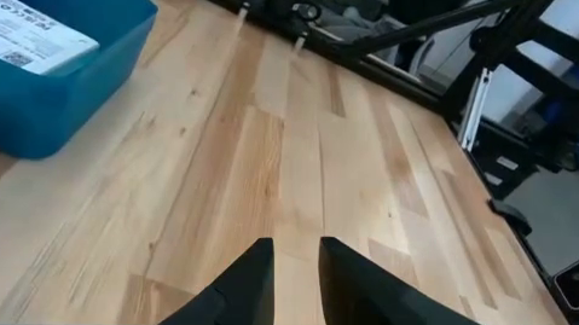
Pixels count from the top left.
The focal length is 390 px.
**Horizontal and vertical move so the jaws point at the small blue basket seen at <18, 110>?
a) left by 5.9 in, then up by 0.8 in b) right by 5.9 in, then down by 0.8 in c) left by 5.9 in, then down by 0.8 in d) right by 5.9 in, then up by 0.8 in**
a

**Would a 3 in advance of the TCP along its approach vector fall short of the small blue basket seen at <18, 110>?
a) Yes b) No**
a

